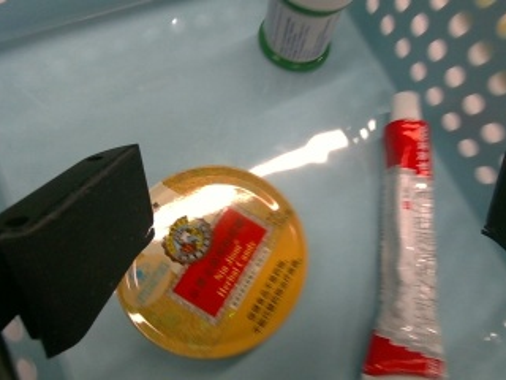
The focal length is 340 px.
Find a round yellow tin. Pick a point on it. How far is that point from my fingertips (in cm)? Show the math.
Where the fingertips would meet: pixel (310, 175), depth ≈ 10.8 cm
Round yellow tin: pixel (211, 287), depth ≈ 12.4 cm
Ahead = object depth - fingertip depth = 12.4 - 10.8 = 1.6 cm
Right of the fingertips ≈ -3.5 cm
Down from the fingertips ≈ 4.0 cm
Total distance = √(ahead² + right² + down²) = √(1.6² + (-3.5)² + 4.0²) = 5.6 cm
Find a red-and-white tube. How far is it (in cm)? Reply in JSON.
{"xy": [404, 358], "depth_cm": 13.6}
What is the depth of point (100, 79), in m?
0.165
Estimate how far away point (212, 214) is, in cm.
13.1
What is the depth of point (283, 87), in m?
0.178
